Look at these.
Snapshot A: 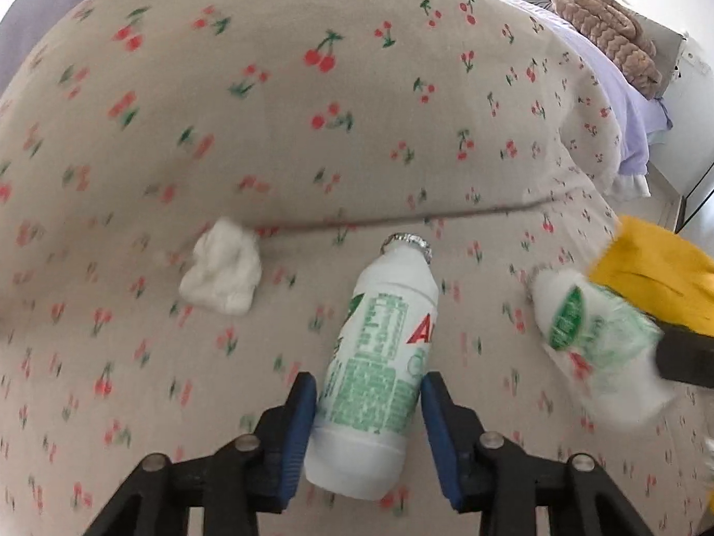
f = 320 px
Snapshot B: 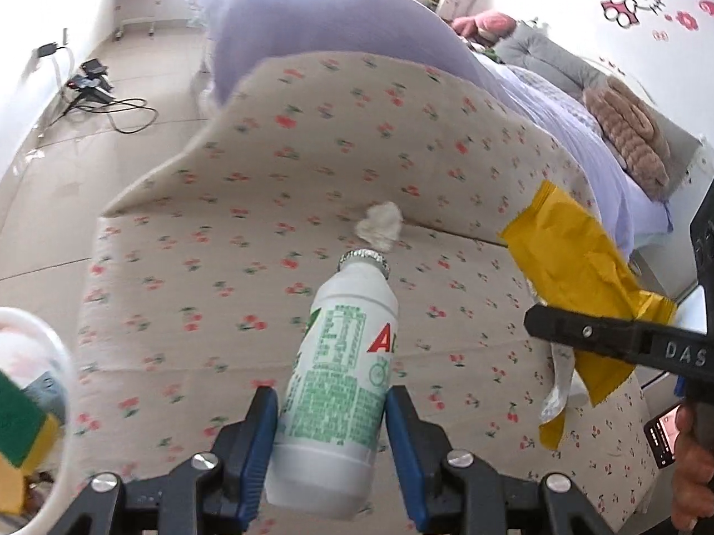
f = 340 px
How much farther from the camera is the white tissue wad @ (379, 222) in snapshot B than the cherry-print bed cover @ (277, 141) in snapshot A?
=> 180 millimeters.
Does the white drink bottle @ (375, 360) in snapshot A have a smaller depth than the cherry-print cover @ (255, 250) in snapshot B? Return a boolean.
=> True
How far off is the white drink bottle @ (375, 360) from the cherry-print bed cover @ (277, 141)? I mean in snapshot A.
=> Approximately 94 millimeters.
